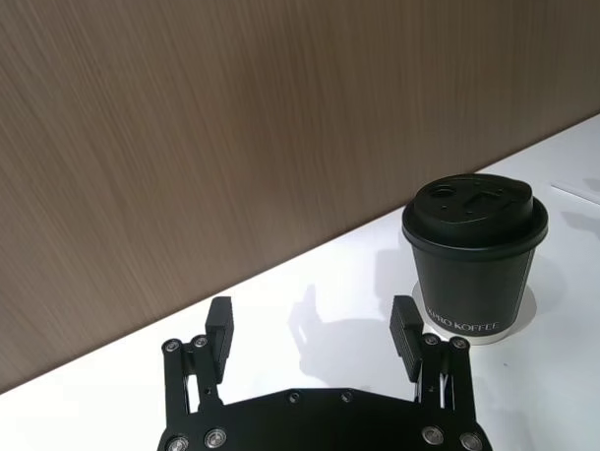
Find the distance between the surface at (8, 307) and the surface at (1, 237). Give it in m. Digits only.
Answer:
0.065
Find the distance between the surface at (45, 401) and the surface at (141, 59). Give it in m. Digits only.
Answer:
0.296
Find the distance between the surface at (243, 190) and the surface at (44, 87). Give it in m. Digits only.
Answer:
0.175
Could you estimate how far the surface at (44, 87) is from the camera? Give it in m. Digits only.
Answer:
0.271
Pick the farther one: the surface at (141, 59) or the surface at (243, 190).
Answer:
surface at (243, 190)
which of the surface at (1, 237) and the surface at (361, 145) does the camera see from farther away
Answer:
surface at (361, 145)
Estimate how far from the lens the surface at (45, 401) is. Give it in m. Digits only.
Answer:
0.327
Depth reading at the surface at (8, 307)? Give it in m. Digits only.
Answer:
0.318
